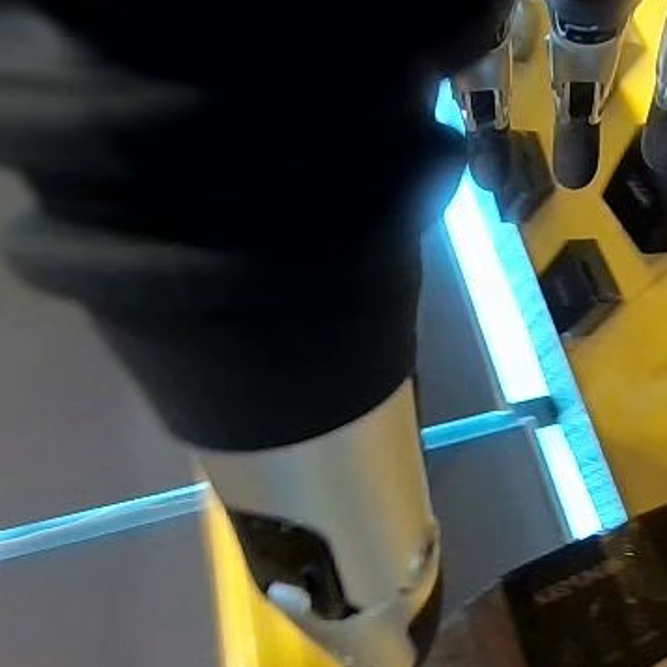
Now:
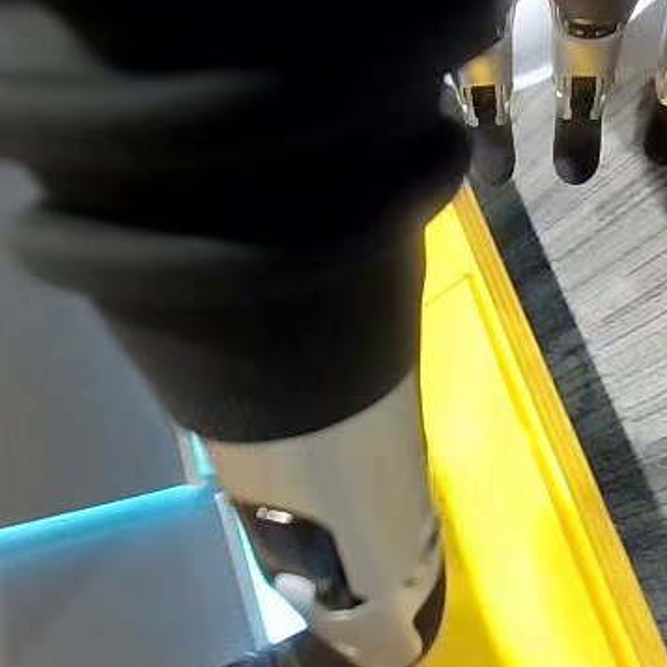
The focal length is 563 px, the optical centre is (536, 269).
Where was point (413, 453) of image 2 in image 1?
on the gripper
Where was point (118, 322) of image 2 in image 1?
on the gripper
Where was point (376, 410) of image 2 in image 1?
on the gripper
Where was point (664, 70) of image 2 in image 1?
on the gripper
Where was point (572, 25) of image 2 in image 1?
on the gripper
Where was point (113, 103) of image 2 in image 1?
on the gripper
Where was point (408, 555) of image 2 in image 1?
on the gripper
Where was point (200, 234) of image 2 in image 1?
on the gripper
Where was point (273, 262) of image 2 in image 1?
on the gripper
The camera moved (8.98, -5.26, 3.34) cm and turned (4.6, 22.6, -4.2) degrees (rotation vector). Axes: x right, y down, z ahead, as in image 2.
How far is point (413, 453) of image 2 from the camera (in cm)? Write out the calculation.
Same point in image 1: it moves with the camera, so can't triangulate
Depth by eye: about 8.6 cm
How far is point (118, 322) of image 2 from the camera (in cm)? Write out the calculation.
Same point in image 1: it moves with the camera, so can't triangulate
Depth by eye: about 5.9 cm
